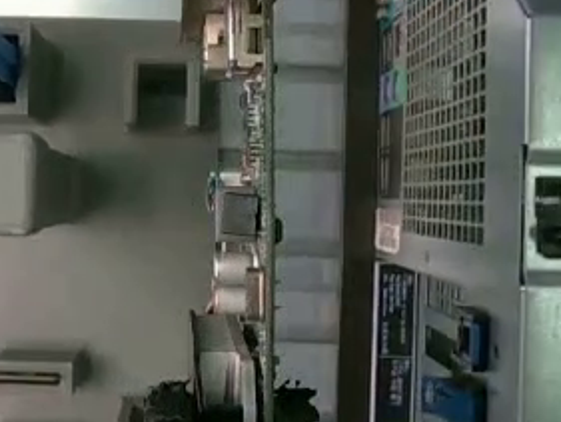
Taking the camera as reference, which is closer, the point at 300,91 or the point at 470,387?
the point at 470,387

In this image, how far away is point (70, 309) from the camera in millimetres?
349

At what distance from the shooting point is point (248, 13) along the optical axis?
14.8cm

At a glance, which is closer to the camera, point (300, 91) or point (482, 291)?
point (482, 291)

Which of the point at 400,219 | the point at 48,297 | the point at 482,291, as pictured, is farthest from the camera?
the point at 48,297

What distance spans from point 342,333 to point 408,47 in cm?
12.9

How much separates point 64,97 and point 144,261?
83 mm

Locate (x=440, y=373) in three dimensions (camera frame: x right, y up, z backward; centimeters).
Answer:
(6.3, -6.5, -32.7)

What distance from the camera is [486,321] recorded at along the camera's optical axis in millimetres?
224

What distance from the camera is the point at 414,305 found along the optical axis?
0.36m

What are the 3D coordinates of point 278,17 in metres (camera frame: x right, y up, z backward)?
(-0.001, 0.089, -0.361)

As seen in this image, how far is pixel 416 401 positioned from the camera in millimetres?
351

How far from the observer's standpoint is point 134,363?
353 millimetres

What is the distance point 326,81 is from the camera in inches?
14.28

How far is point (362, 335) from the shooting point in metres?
0.36

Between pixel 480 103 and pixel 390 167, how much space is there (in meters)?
0.10

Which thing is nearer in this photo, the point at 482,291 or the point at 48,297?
the point at 482,291

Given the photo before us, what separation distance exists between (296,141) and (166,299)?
9.3cm

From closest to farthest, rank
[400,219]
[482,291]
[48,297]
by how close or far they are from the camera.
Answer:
[482,291], [400,219], [48,297]

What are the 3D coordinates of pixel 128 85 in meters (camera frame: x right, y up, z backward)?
(-0.061, 0.051, -0.310)

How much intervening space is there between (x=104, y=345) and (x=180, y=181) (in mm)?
82

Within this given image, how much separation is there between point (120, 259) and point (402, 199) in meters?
0.13

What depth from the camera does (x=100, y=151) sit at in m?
0.35
